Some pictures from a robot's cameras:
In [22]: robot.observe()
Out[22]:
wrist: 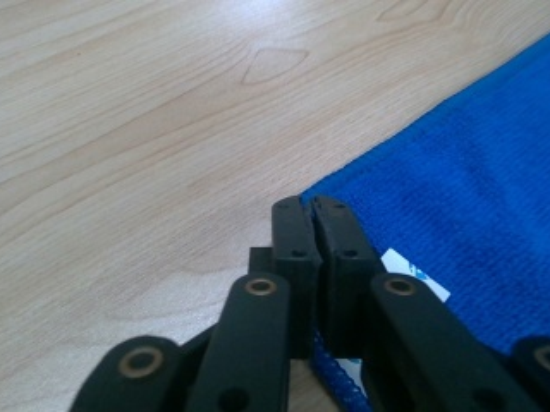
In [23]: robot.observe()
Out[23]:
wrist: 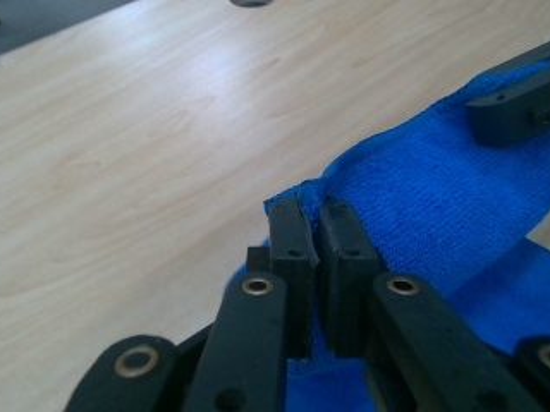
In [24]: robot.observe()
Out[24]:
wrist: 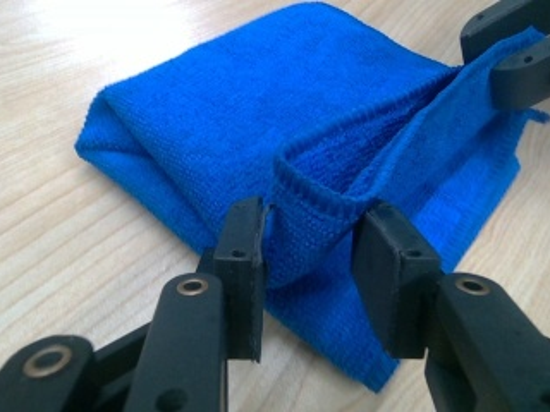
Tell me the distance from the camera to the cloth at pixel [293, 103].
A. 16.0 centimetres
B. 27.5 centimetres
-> A
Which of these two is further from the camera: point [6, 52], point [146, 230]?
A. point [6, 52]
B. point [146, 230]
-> A
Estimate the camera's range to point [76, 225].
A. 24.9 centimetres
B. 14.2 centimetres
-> B
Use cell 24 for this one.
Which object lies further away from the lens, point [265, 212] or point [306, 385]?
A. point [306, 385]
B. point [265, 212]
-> A
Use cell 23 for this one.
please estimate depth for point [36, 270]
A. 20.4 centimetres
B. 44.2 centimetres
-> A
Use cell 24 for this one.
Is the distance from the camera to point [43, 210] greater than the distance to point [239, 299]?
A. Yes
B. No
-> A
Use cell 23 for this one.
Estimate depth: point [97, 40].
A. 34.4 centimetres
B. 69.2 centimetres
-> A
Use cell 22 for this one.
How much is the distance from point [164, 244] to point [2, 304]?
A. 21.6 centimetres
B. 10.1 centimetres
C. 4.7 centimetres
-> C
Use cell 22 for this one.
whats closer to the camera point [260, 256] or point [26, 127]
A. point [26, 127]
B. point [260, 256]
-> B
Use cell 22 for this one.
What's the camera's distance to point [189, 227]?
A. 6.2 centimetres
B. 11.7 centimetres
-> B
